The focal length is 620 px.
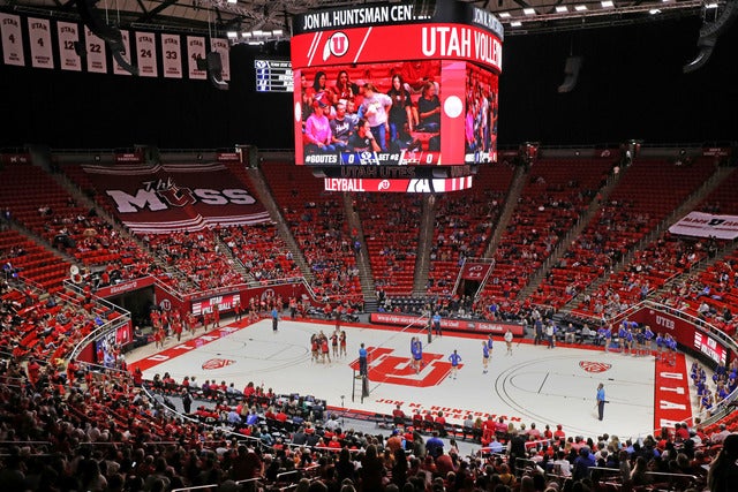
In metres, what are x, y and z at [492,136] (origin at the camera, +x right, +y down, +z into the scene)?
(4.79, -4.23, 24.02)

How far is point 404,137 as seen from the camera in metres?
21.1

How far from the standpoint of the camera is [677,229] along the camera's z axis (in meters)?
32.2

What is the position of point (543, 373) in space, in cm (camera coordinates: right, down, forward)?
(681, 499, 2423)

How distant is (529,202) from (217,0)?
892 inches

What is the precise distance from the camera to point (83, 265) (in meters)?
29.8

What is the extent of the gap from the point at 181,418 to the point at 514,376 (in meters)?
12.5

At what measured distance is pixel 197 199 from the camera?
41.1 meters

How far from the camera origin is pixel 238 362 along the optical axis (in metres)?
26.2

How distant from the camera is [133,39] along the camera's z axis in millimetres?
36094

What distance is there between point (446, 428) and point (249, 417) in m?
5.79

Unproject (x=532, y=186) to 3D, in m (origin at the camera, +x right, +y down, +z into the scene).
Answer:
(10.88, -4.00, 41.44)

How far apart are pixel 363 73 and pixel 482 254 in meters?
18.2

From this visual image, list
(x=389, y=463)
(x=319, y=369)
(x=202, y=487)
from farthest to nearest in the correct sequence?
(x=319, y=369)
(x=389, y=463)
(x=202, y=487)

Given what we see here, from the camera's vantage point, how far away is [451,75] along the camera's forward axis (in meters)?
20.6

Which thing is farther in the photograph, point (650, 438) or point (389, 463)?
point (650, 438)

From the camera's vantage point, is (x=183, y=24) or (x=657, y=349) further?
(x=183, y=24)

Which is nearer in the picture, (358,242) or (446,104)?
(446,104)

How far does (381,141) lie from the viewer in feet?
70.4

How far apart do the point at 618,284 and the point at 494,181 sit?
14144 millimetres

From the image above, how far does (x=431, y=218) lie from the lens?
41.0 m

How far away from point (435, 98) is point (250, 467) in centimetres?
1521

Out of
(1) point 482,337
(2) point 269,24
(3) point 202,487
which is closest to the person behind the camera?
(3) point 202,487
